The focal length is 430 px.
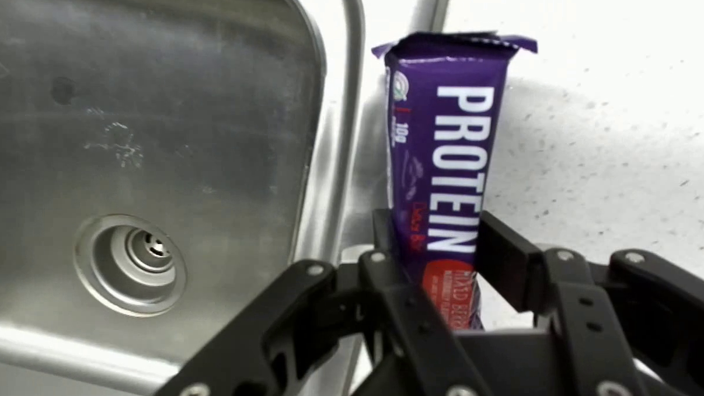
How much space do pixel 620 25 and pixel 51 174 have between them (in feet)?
1.468

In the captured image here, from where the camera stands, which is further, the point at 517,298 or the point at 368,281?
the point at 517,298

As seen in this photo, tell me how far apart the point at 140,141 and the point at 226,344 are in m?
0.327

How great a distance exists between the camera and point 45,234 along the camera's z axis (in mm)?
422

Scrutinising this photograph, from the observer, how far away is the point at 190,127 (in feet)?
1.175

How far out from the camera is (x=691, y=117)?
191mm

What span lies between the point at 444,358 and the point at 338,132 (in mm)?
152

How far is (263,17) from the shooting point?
314mm

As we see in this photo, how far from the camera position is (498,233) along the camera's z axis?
0.141 m

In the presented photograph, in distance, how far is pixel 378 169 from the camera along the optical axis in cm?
21.7

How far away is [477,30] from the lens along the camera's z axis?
18.8cm

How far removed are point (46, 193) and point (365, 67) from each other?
1.184ft

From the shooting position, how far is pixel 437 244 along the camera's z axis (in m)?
0.144

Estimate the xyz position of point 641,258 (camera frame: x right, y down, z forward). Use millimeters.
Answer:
(82, 17, 121)

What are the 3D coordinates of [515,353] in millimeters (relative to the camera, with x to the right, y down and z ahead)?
(34, 32, 89)

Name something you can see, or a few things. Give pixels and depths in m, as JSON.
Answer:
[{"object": "bar", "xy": [445, 142], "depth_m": 0.128}]

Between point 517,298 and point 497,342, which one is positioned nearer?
point 497,342
